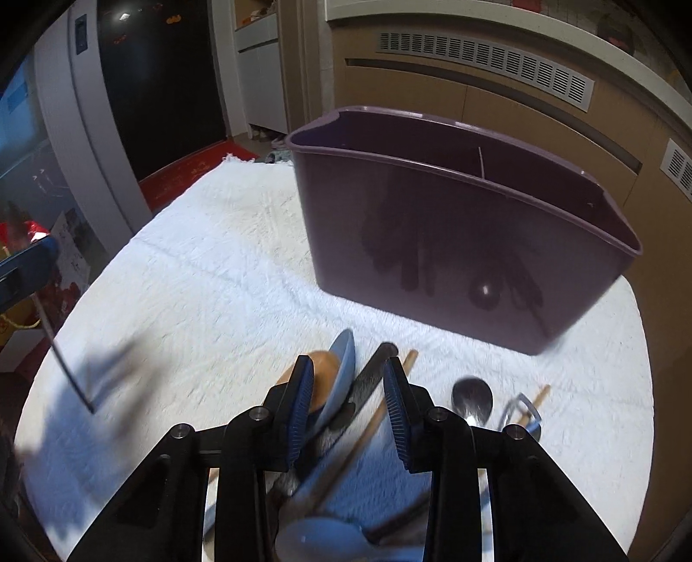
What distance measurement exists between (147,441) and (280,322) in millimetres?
126

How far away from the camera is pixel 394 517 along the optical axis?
0.097 m

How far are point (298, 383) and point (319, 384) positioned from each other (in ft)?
0.119

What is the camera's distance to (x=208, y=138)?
5.640 feet

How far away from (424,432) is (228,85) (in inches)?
91.99

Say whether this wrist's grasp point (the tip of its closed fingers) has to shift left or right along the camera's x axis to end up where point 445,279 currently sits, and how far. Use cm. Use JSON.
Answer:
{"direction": "right", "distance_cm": 5.0}

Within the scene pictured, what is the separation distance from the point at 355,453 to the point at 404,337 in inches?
3.00

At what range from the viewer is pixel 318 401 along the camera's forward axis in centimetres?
12.5

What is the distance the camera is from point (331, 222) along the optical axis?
0.133 meters

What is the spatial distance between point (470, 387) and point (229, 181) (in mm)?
333

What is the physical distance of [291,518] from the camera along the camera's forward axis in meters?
0.097

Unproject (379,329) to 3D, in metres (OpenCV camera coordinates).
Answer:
(0.020, 0.023, 0.167)

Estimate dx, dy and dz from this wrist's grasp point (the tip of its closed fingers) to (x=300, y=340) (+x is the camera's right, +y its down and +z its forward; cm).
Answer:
(-3.0, -0.7, 3.3)

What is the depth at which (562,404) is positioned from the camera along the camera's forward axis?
124 mm

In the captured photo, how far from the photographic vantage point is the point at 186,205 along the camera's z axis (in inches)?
10.55

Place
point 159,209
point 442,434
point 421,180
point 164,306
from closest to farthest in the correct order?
point 442,434, point 421,180, point 164,306, point 159,209

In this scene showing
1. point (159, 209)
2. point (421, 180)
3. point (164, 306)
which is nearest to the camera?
point (421, 180)

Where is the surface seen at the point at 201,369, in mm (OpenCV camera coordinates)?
(-94, 49, 148)

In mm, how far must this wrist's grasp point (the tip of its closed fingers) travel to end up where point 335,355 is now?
14

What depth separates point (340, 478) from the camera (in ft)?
0.365

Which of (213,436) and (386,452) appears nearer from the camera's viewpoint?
(213,436)

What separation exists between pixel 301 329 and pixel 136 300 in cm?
16.0

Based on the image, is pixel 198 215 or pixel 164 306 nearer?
pixel 164 306

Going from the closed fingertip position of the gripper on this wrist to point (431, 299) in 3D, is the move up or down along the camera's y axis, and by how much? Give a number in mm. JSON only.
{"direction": "up", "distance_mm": 33}

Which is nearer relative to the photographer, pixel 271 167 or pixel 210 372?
pixel 210 372

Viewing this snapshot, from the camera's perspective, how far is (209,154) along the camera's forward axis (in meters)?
1.667

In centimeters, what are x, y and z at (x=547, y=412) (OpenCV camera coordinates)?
(13.0, 7.7, 12.3)
